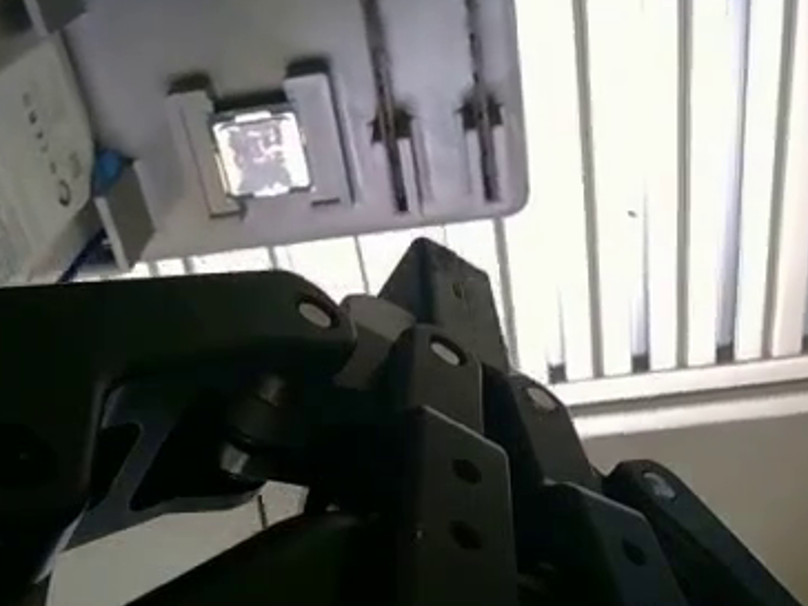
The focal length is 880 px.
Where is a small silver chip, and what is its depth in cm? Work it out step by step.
Location: (260, 145)
Edge pixels: (254, 112), (268, 197)
Span in the image = √((268 − 254)² + (197 − 112)²) = 86 px
True span ≈ 3.4 cm
Depth = focal length × true span ÷ span in the image = 880 × 3.4 ÷ 86 = 34.8 cm
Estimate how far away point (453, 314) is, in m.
0.139
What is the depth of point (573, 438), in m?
0.121
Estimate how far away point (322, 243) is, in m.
0.387
